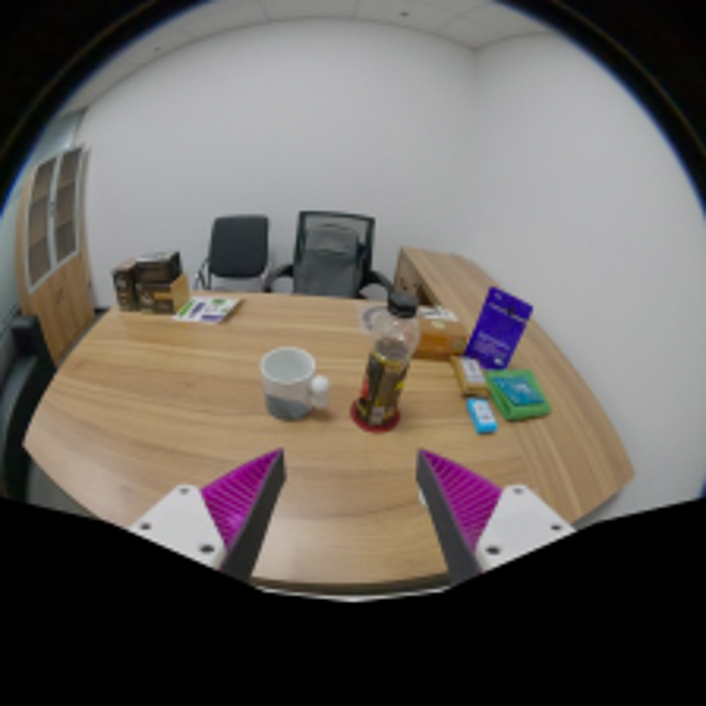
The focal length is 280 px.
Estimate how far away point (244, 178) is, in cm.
144.9
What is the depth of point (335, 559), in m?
0.28
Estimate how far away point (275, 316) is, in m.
0.72
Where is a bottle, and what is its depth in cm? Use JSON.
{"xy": [395, 332], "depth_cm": 36.4}
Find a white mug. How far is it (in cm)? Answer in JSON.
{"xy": [291, 389], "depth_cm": 40.8}
